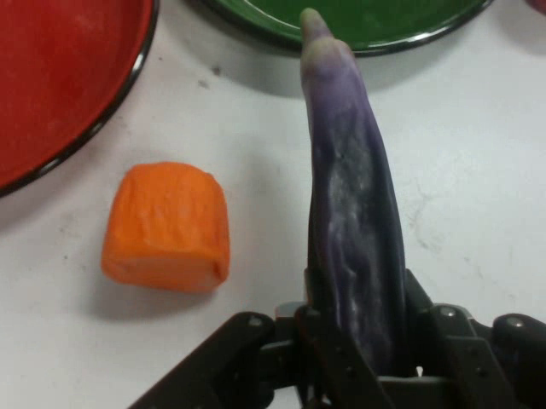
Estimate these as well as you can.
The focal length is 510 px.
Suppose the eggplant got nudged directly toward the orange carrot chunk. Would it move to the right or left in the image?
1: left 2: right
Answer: 1: left
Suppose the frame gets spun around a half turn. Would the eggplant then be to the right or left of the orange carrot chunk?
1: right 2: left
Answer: 2: left
